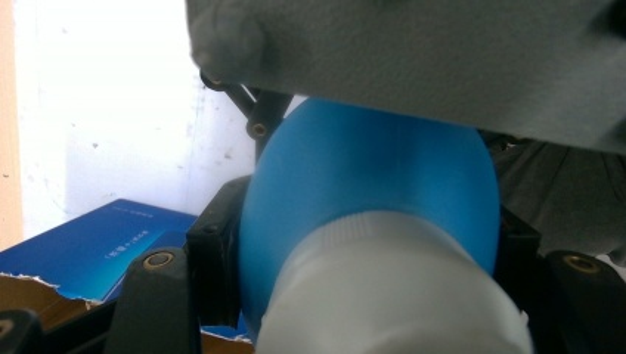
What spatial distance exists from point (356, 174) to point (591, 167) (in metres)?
0.483

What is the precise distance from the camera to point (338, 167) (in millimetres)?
69

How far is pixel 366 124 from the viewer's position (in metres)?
0.071

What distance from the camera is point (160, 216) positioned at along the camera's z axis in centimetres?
35.7

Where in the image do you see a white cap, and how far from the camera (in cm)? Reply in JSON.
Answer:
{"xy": [391, 294], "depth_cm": 4.5}

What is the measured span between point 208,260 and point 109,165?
0.363 metres

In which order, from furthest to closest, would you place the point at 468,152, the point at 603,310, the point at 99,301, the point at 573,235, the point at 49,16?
the point at 573,235 → the point at 49,16 → the point at 99,301 → the point at 468,152 → the point at 603,310

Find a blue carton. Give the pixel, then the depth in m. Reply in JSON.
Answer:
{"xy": [95, 244], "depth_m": 0.282}

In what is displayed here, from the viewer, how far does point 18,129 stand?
0.368 meters

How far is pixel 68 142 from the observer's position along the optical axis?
0.366 metres

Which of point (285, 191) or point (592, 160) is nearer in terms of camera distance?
point (285, 191)

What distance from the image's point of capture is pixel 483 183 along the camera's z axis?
7.6 cm

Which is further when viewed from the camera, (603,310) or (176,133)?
(176,133)

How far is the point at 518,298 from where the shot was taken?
7.6 centimetres

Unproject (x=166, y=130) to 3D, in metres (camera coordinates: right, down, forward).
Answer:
(-0.162, -0.052, 0.352)

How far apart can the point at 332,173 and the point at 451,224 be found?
1.09 inches

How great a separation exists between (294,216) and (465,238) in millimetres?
38

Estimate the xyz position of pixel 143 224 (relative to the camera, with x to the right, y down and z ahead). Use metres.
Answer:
(-0.176, 0.049, 0.332)

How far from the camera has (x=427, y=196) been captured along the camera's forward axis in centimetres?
6.8

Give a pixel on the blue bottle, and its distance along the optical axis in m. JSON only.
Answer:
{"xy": [369, 183], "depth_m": 0.068}
